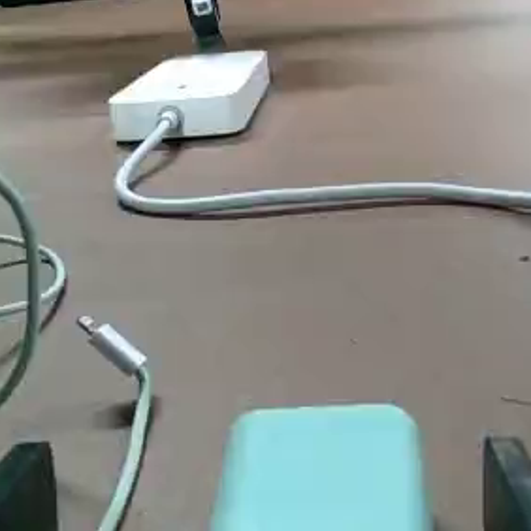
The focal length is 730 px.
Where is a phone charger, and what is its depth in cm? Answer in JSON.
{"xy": [317, 509], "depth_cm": 13.1}
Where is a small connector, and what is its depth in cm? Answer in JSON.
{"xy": [115, 343], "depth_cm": 21.1}
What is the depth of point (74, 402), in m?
0.212
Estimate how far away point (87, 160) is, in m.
0.448
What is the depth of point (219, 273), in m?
0.284
